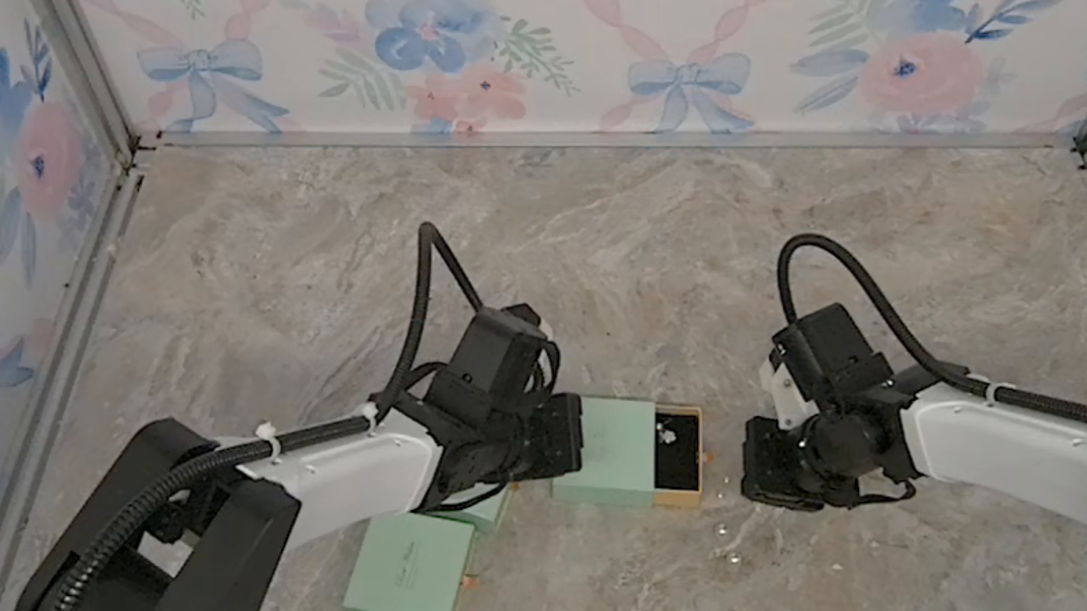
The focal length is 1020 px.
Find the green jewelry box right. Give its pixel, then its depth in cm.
(618, 471), 92.7 cm
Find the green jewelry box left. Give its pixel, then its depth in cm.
(483, 503), 82.6 cm
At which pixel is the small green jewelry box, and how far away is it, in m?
(407, 573), 0.865 m
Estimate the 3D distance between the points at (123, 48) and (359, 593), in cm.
68.0
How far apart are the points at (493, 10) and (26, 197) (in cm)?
53.5
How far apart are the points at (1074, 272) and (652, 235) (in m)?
0.460
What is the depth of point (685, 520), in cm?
93.1
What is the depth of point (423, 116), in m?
1.249
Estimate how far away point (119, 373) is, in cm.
103.5
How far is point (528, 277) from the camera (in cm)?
111.0
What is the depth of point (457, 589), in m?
0.871
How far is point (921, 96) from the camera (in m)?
1.230
